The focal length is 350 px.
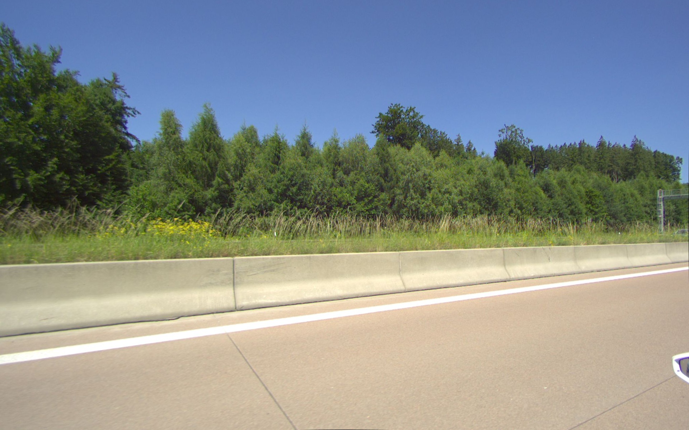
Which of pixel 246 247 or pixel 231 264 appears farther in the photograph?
pixel 246 247

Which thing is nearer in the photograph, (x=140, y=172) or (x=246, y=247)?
(x=246, y=247)

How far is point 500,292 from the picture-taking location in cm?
723

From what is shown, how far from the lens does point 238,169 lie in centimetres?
3948

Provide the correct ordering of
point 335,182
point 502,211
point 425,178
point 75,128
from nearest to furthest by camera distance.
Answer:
point 75,128
point 335,182
point 425,178
point 502,211

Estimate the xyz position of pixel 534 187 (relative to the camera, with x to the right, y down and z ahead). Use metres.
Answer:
(34.38, -5.35, 64.84)

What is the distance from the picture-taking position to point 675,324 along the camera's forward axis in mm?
5267

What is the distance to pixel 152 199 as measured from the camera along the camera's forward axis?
3246cm

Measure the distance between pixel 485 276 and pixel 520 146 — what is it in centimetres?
7876

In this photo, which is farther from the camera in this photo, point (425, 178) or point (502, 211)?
point (502, 211)

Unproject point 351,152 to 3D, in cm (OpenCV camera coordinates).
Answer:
(53, -812, 4543)

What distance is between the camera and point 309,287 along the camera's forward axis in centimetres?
642

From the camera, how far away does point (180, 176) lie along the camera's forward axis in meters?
35.7

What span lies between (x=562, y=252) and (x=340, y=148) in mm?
37153

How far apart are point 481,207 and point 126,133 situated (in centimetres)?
5210

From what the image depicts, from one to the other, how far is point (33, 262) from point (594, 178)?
9295cm

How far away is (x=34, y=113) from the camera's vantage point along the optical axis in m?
28.2

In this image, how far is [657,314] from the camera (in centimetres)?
586

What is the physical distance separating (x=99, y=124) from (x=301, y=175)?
66.1 ft

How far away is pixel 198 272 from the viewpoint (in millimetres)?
5582

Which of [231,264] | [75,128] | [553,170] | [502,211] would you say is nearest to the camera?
[231,264]

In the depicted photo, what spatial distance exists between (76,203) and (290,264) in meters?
35.8

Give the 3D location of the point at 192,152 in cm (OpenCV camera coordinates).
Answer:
(-1643, -669, 3757)
